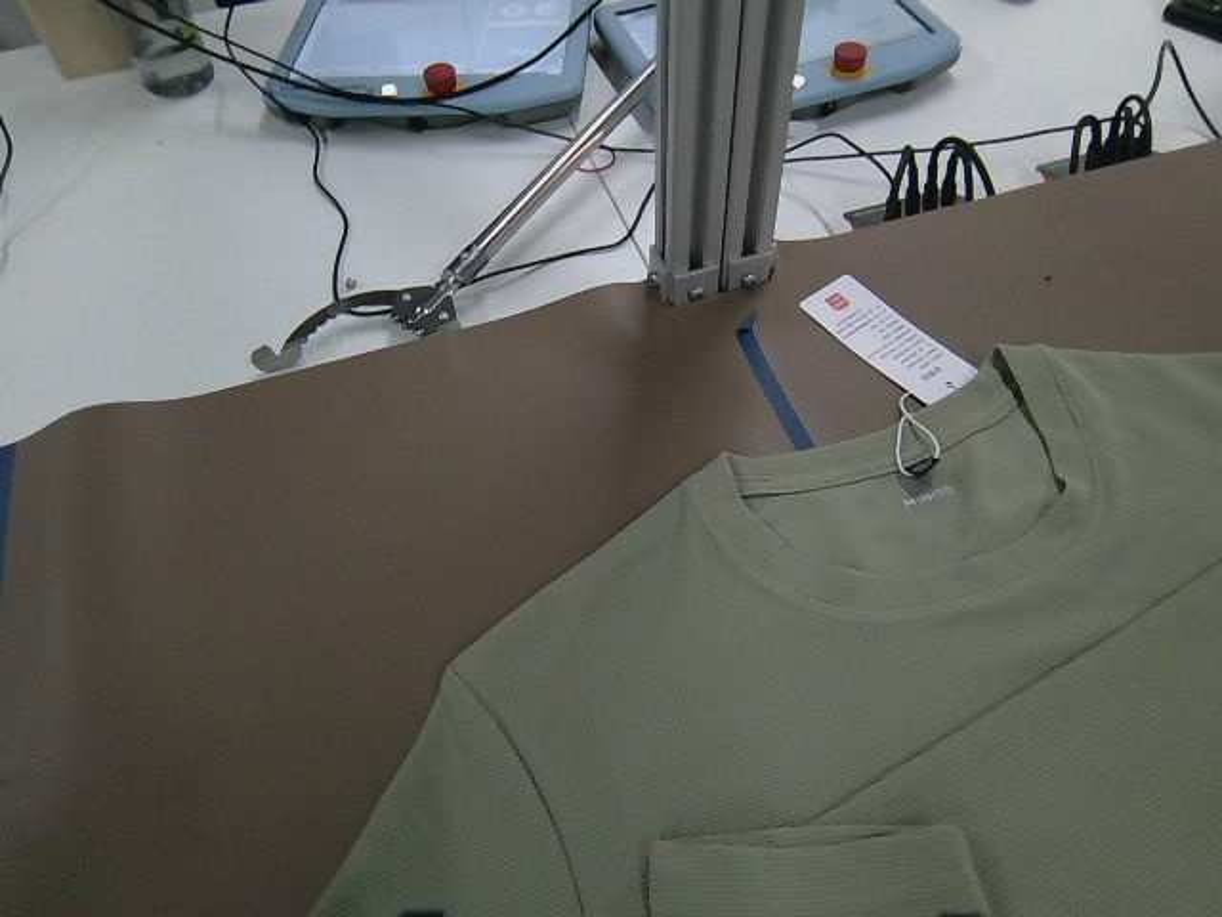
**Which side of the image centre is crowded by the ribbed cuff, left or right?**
right

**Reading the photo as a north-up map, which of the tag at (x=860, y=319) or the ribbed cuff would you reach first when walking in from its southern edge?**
the ribbed cuff

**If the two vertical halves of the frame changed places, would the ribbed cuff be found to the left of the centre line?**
yes

